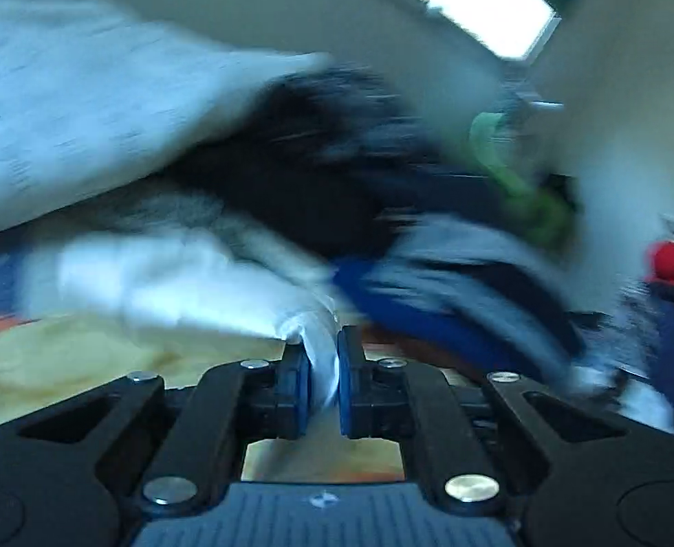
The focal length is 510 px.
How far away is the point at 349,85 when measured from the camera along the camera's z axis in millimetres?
714

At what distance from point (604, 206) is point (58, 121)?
242.9 cm

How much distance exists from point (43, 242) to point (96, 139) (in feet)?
0.392

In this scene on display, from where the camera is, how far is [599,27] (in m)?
2.103

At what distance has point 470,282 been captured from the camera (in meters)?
0.521

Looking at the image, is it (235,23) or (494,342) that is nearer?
(494,342)

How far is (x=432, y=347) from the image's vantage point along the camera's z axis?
51.1 centimetres

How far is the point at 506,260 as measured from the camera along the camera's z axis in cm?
52.1

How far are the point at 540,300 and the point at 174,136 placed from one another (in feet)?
1.402

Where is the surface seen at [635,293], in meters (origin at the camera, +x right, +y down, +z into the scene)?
(0.931, 0.083, 1.426)

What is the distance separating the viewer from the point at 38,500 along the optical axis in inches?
2.12

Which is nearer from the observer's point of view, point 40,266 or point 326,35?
point 40,266

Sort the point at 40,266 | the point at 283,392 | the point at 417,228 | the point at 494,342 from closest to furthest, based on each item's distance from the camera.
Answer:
1. the point at 283,392
2. the point at 40,266
3. the point at 494,342
4. the point at 417,228

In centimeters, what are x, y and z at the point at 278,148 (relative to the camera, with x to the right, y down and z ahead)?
(-7.4, -15.7, 63.8)

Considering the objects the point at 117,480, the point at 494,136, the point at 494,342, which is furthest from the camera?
the point at 494,136

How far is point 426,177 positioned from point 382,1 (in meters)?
1.307

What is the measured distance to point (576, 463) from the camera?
6.5cm

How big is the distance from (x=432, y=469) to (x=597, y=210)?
2.580 metres

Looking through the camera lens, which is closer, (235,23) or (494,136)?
(235,23)

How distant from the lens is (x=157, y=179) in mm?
537

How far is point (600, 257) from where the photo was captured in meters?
2.249

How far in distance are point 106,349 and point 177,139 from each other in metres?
0.282

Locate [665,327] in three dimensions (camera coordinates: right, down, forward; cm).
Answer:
(97.2, 18.6, 130.7)
